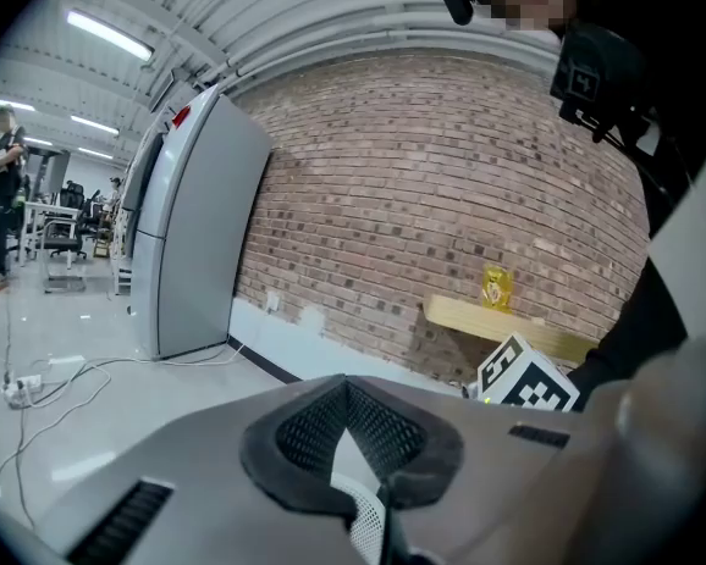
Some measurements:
Estimate how far from the lens the wrapper is. In inches, please. Format: JSON
Answer:
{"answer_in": 11.8}
Looking at this photo, what's the depth of the point at (276, 270) (inches)? Format: JSON
Answer:
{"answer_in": 42.1}
Is the point at (238, 342) more distant from the camera than 87 in? Format: JSON
Answer:
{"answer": false}
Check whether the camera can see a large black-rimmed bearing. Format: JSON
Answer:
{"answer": false}
